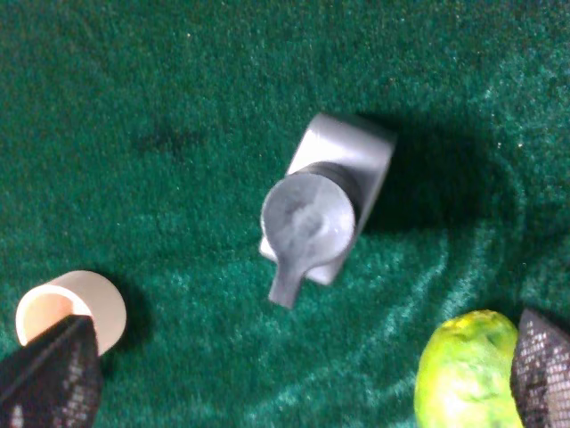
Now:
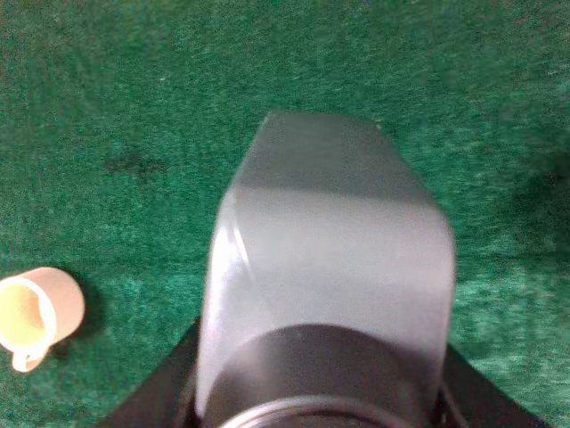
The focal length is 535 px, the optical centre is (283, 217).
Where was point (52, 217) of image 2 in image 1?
[76, 212]
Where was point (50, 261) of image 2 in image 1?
[80, 264]
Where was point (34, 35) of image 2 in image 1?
[31, 2]
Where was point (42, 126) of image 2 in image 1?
[53, 108]
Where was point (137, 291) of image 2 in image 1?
[186, 287]
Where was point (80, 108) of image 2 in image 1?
[95, 82]
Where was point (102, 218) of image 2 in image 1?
[136, 208]
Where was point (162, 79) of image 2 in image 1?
[189, 35]
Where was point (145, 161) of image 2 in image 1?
[179, 136]
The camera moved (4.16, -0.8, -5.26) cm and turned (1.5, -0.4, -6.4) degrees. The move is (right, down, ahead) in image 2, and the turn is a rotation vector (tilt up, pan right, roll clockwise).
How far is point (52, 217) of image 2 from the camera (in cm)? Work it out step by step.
Match in image 1: (76, 212)
Lens distortion: small
Without the rotation = (76, 212) rotated by (-1.5, 0.4, 6.4) degrees = (81, 203)
Shift in x = 81 − 52 = 29 px
Pixels from centre = 81 − 283 = -202 px
Depth = (focal length × move right − pixels from centre × move ahead) ÷ shift = (535 × 4.16 − (-202) × (-5.26)) ÷ 29 = (2225.6 − 1062.52) ÷ 29 = 1163.08 ÷ 29 = 40.1 cm
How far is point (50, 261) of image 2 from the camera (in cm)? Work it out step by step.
Match in image 1: (80, 264)
Lens distortion: small
Without the rotation = (80, 264) rotated by (-1.5, 0.4, 6.4) degrees = (79, 255)
Shift in x = 79 − 50 = 29 px
Pixels from centre = 79 − 283 = -204 px
Depth = (focal length × move right − pixels from centre × move ahead) ÷ shift = (535 × 4.16 − (-204) × (-5.26)) ÷ 29 = (2225.6 − 1073.04) ÷ 29 = 1152.56 ÷ 29 = 39.7 cm
